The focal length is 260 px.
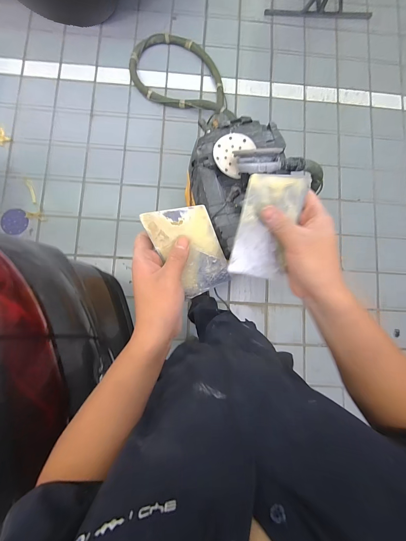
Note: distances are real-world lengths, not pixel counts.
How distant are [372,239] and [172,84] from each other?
152.2 centimetres

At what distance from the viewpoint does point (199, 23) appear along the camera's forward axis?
165.0 centimetres

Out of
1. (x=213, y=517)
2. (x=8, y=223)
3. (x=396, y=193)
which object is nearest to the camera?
(x=213, y=517)

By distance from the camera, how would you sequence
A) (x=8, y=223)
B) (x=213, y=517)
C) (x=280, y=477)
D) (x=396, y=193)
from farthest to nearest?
1. (x=396, y=193)
2. (x=8, y=223)
3. (x=280, y=477)
4. (x=213, y=517)

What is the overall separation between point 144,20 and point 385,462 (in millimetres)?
2272

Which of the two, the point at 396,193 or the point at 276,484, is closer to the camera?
the point at 276,484

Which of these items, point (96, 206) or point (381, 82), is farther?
point (381, 82)

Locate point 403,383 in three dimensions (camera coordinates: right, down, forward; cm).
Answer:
(23.3, 13.0, 30.1)

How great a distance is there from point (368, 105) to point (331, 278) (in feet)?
6.24

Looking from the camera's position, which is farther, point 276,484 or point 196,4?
point 196,4

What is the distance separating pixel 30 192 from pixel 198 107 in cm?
108.8

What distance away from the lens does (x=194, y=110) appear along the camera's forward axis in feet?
5.09

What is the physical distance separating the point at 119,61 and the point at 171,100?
415 mm

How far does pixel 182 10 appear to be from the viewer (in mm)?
1649

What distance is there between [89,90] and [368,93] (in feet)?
5.64

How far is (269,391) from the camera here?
30.1 centimetres

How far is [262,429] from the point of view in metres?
0.24

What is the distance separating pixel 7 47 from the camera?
1.62 metres

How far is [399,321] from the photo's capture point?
1.51 meters

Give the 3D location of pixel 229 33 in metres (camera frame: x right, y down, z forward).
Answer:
(0.164, -1.473, 1.617)

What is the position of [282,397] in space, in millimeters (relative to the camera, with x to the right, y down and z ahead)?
(88, 142, 290)

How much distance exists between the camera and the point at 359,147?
5.228ft

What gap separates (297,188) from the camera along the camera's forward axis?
1.008 ft
